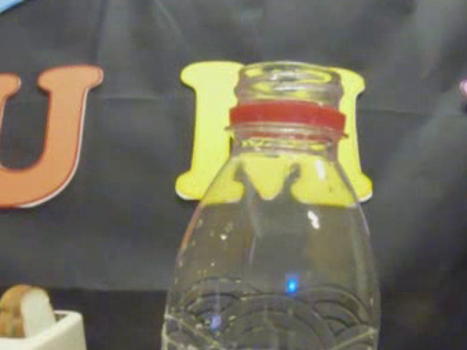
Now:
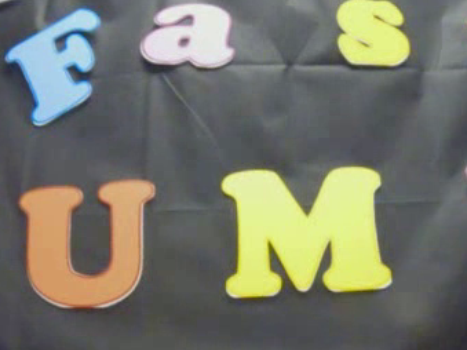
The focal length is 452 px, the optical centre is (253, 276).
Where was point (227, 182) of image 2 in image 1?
[188, 72]
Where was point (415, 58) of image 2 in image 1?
out of view
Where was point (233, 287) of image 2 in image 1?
[184, 187]
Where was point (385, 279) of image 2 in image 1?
[364, 191]
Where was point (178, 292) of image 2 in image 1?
[118, 192]
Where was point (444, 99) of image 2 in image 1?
[438, 18]
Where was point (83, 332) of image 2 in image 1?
[3, 237]
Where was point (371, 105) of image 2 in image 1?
[358, 12]
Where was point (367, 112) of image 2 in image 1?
[353, 18]
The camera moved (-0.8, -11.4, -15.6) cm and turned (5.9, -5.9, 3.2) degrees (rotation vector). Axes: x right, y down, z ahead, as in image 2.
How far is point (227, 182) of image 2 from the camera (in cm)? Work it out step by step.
In image 1: (188, 72)
Lens distortion: too large to triangulate
Estimated depth: about 96.8 cm
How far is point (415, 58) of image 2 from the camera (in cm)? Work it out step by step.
In image 1: out of view, so can't triangulate
Estimated depth: about 98.7 cm
